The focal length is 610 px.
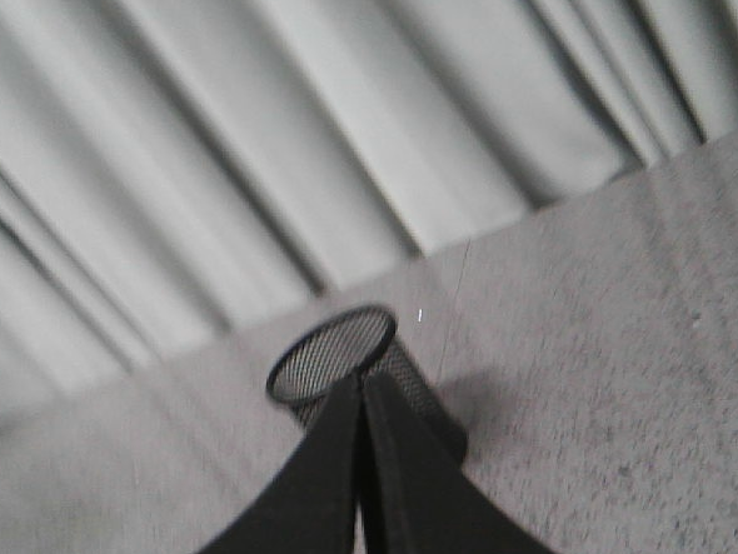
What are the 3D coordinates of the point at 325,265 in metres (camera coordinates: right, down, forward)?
(-0.052, -0.014, 0.740)

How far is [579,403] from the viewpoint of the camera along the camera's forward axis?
1.188 feet

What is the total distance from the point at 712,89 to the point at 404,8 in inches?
11.78

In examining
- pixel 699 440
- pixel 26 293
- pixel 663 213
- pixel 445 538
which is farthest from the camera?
pixel 26 293

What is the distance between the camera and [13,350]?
96.2cm

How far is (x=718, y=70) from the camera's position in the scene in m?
0.56

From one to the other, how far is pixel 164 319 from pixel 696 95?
0.68 metres

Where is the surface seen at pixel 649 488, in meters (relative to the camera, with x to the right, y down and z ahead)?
(0.131, 0.098, 0.292)

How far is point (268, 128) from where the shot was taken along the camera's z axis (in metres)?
0.67

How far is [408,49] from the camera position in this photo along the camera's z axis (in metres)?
0.60

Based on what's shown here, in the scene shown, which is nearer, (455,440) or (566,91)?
(455,440)

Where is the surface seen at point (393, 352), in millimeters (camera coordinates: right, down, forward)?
(14, 42, 345)

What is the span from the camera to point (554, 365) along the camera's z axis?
403 millimetres

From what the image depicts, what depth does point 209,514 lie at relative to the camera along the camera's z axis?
47.3 cm

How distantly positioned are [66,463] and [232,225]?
1.097 feet

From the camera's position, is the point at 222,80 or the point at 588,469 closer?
the point at 588,469

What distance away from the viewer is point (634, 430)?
324 mm

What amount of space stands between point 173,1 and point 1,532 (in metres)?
0.58

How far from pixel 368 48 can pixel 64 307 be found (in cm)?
57.6

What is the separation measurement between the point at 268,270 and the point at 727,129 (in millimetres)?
512

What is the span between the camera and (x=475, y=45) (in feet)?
1.99

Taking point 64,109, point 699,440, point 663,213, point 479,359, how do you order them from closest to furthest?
1. point 699,440
2. point 479,359
3. point 663,213
4. point 64,109

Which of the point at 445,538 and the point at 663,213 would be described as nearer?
the point at 445,538
